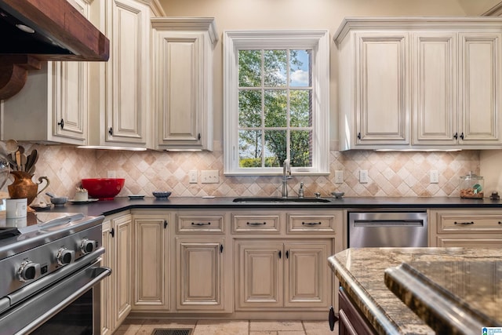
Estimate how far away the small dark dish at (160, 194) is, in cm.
282.8
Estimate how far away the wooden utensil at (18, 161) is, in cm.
184.8
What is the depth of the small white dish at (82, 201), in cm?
249.9
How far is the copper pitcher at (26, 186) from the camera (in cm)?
185.6
